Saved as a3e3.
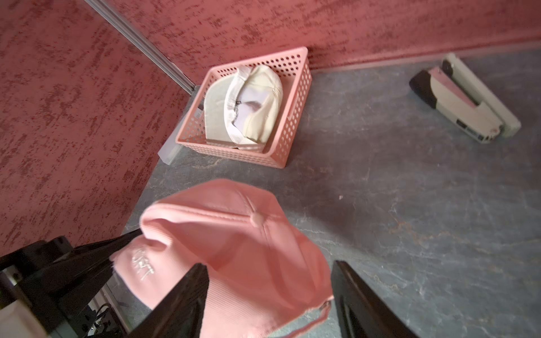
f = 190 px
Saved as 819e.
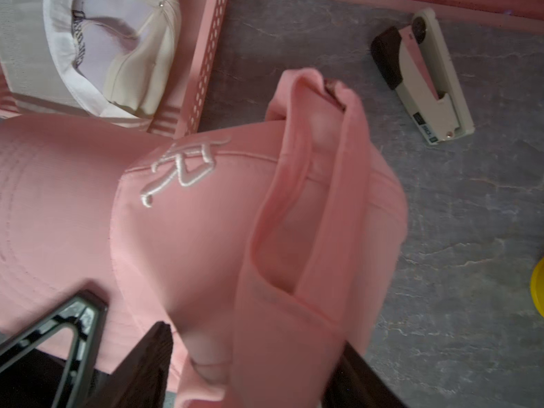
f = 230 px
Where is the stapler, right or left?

right

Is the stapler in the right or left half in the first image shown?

right

